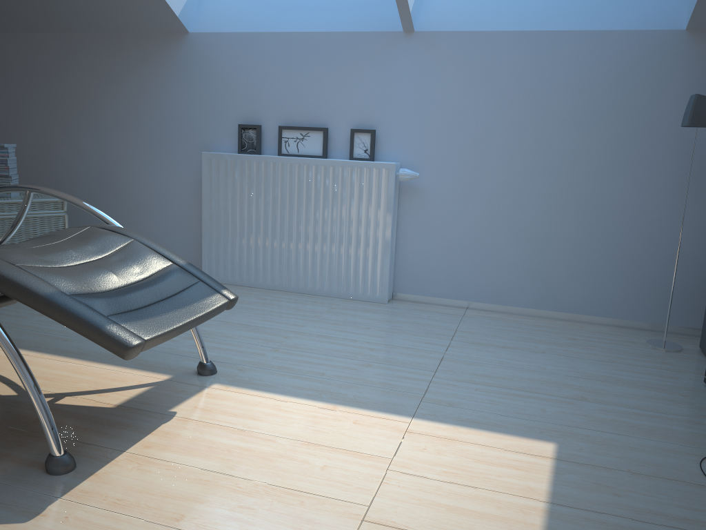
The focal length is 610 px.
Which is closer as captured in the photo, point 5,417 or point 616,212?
point 5,417

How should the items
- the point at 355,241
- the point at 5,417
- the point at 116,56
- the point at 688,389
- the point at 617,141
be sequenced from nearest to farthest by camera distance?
the point at 5,417 < the point at 688,389 < the point at 617,141 < the point at 355,241 < the point at 116,56

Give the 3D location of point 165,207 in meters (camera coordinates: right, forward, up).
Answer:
(-1.22, 3.97, 0.37)

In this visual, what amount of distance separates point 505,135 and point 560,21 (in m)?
0.62

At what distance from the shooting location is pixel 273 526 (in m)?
1.45

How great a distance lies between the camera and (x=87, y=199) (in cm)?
414

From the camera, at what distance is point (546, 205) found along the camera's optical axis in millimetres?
3269

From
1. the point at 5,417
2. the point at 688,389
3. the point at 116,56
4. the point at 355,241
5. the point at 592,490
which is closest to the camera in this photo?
the point at 592,490

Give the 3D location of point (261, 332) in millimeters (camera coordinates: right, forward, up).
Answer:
(-432, 2889, -318)

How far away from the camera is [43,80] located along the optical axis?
407cm

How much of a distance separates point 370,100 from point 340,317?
1241mm

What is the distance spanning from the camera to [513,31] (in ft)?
10.4

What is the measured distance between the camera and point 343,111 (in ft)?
11.5

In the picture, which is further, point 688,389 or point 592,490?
point 688,389

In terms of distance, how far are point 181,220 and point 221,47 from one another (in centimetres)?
110

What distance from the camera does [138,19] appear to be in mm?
3671

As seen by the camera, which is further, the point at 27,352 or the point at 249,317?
the point at 249,317

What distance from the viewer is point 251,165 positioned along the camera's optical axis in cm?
360

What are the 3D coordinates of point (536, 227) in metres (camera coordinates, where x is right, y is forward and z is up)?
(0.99, 3.30, 0.20)

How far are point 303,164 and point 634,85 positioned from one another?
5.82ft

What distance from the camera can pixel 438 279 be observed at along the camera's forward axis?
138 inches

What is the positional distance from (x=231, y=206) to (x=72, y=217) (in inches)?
51.0

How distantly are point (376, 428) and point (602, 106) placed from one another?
2114mm
